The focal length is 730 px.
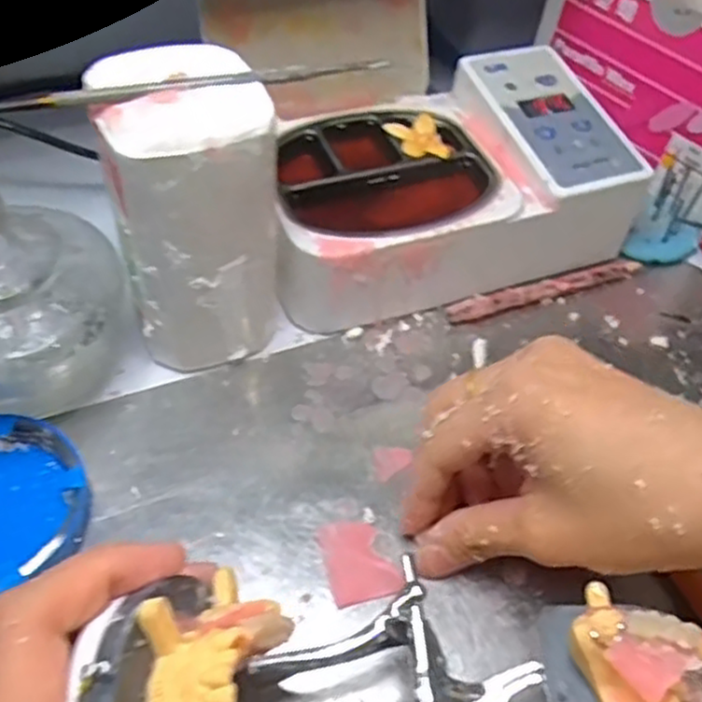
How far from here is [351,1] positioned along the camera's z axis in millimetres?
397

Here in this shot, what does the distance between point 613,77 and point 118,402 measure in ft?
1.08

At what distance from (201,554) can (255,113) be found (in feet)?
0.54

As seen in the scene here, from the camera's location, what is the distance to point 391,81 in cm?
41.4

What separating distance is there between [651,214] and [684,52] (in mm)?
86

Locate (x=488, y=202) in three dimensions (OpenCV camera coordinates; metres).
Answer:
(0.066, -0.071, 0.349)

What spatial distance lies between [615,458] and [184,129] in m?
0.18

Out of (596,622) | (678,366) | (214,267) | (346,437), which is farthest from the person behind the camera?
(678,366)

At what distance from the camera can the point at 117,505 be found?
290 mm

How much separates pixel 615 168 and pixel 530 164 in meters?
0.04

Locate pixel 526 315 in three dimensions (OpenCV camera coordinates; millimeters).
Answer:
(90, -18, 375)

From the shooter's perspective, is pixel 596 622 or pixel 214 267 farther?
pixel 214 267

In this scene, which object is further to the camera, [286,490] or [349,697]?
[286,490]

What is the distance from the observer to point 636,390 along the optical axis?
0.24m

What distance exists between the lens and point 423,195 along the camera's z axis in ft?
1.21

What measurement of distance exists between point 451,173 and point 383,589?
20.8 centimetres

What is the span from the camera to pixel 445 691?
0.760 feet

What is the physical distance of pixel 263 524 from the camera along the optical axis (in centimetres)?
29.0

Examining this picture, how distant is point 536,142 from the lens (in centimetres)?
36.7

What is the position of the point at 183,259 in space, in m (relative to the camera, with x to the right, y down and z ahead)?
(-0.065, -0.035, 0.281)

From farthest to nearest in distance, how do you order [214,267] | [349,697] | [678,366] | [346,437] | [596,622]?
[678,366], [346,437], [214,267], [349,697], [596,622]

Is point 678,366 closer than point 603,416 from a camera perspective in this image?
No

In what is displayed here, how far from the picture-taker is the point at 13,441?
299mm
